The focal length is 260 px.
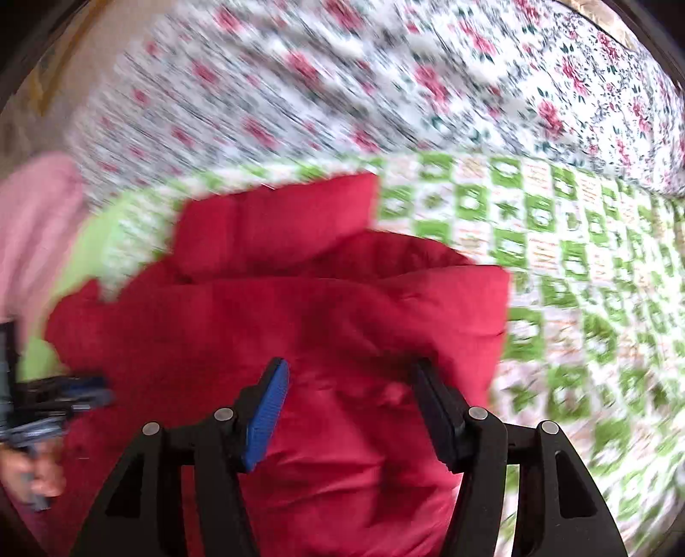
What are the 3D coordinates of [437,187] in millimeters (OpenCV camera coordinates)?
(97, -114, 255)

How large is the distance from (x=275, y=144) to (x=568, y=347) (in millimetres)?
402

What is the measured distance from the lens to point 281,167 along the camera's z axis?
0.321 meters

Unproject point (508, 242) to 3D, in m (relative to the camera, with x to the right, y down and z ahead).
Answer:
(0.158, -0.050, 0.219)

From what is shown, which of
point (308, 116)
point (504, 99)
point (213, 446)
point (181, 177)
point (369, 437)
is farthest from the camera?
point (181, 177)

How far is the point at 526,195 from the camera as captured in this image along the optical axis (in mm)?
221

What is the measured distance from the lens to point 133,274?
336 millimetres

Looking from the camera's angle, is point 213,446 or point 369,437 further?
point 369,437

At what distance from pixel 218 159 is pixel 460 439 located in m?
0.443

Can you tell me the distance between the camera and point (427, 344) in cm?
12.2

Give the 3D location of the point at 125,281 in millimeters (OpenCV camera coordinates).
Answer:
(-385, -21, 335)

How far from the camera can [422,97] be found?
0.734ft

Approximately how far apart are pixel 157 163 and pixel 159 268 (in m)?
0.249

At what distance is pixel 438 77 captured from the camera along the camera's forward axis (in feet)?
0.652

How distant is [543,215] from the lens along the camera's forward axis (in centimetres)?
21.2

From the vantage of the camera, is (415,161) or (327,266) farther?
(415,161)

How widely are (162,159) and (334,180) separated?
1.195 ft

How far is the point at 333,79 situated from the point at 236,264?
233 mm

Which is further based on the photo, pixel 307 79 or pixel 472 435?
pixel 307 79

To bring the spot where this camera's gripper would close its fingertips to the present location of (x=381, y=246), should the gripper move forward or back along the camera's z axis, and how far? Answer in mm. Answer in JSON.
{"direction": "forward", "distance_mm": 87}

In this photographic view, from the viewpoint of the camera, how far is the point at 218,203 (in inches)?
10.86

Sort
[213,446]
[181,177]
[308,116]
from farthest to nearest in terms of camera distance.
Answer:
[181,177] → [308,116] → [213,446]

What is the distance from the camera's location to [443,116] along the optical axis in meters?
0.235

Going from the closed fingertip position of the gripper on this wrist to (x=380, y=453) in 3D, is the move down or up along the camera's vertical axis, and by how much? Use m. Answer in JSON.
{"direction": "down", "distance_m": 0.047}

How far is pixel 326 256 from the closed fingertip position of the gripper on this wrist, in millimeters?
118

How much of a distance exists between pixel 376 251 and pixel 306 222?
0.220ft

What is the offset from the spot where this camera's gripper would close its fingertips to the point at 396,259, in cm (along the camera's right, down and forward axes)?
(3.7, -6.3, 7.2)
